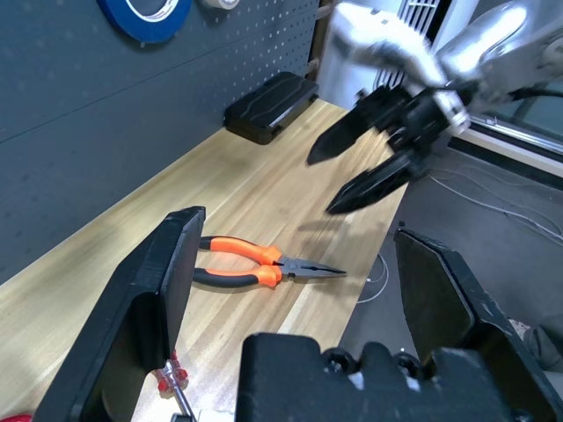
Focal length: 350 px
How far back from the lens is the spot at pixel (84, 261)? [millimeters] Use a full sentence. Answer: Looking through the camera, the spot at pixel (84, 261) is about 362 mm away.
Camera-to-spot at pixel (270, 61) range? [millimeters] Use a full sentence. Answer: The camera is separated from the spot at pixel (270, 61) by 604 mm.
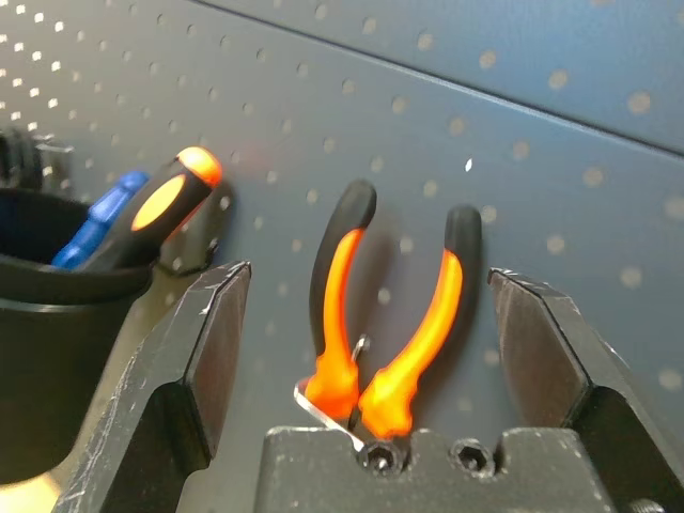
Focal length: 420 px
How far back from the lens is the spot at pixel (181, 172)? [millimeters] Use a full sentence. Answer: Looking through the camera, the spot at pixel (181, 172) is about 198 mm away.
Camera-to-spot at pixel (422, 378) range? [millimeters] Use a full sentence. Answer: The camera is separated from the spot at pixel (422, 378) by 182 mm.
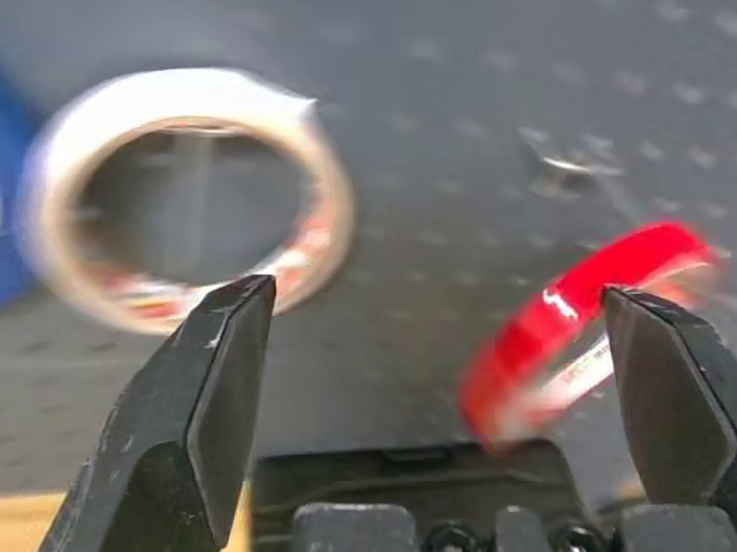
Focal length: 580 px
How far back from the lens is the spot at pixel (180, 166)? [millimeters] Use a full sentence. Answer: Looking through the camera, the spot at pixel (180, 166) is about 192 mm away.
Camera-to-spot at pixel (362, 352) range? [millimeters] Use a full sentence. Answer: The camera is separated from the spot at pixel (362, 352) by 294 mm.
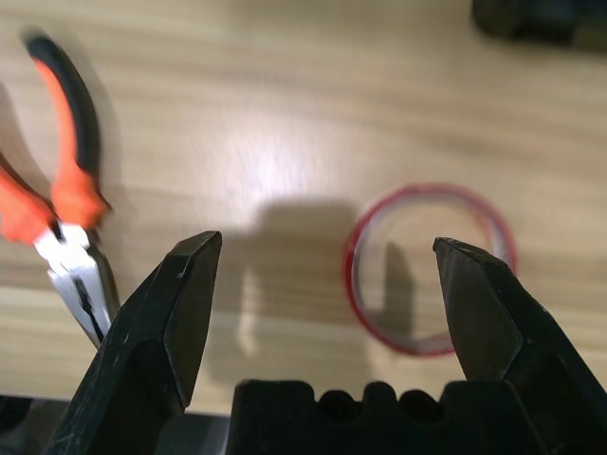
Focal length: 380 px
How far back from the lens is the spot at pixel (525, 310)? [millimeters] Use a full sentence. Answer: Looking through the camera, the spot at pixel (525, 310) is about 85 mm away.
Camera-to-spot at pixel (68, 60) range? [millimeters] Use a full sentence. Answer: The camera is separated from the spot at pixel (68, 60) by 194 mm.
